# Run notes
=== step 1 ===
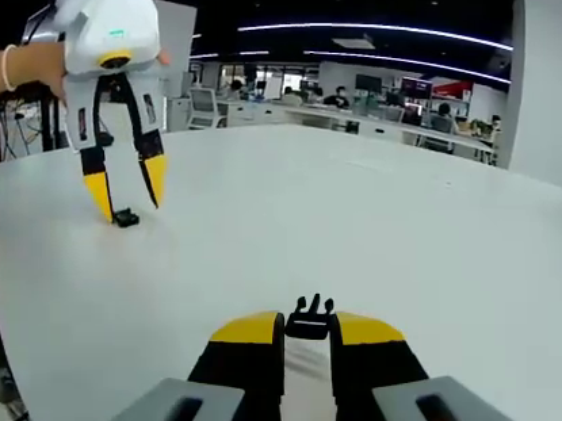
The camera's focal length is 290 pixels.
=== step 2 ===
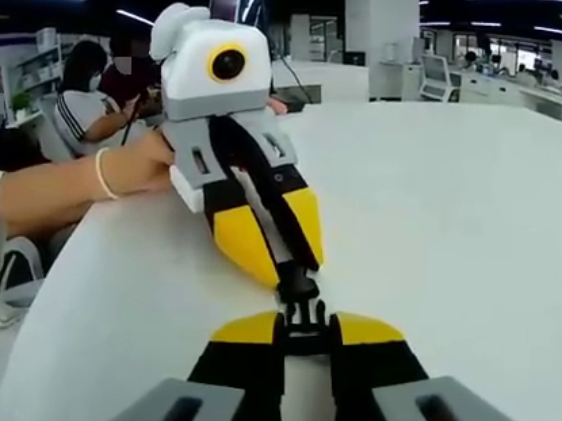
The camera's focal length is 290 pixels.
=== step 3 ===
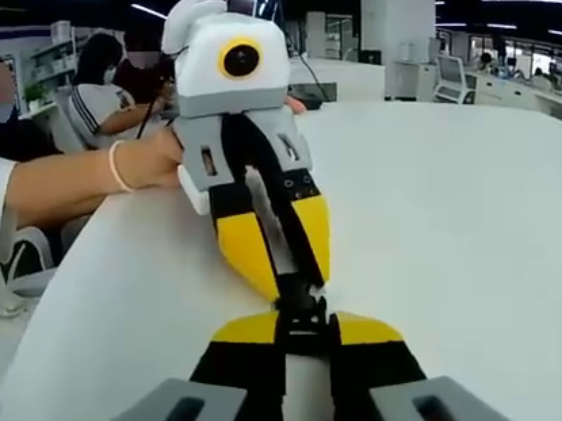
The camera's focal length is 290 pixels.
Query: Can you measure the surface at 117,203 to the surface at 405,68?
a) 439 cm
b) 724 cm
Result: a)
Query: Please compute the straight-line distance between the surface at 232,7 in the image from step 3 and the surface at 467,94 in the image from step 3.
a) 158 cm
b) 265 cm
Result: b)
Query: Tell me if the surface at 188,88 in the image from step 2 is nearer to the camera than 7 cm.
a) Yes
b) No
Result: b)
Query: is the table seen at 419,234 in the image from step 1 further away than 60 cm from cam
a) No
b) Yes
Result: a)
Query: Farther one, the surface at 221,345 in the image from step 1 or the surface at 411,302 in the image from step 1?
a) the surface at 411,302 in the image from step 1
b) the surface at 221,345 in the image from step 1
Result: a)
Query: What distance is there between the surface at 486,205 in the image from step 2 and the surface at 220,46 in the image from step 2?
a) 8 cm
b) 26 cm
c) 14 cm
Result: b)
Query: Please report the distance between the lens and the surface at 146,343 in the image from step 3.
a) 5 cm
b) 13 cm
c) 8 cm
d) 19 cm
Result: b)
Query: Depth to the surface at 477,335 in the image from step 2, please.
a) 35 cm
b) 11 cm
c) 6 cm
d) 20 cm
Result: b)
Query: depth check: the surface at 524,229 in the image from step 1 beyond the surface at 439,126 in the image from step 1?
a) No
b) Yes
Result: a)
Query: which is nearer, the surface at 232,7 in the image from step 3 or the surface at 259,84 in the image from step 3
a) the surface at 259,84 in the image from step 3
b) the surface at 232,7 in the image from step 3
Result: a)
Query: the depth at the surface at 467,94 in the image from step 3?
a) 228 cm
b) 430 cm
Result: a)
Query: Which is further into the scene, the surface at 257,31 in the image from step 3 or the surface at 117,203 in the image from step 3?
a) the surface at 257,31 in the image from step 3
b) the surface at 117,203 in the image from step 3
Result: b)
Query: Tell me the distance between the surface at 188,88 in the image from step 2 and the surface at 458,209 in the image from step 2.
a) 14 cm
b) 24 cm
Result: b)
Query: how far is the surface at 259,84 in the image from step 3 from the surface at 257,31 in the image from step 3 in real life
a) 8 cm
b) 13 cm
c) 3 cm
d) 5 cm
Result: c)
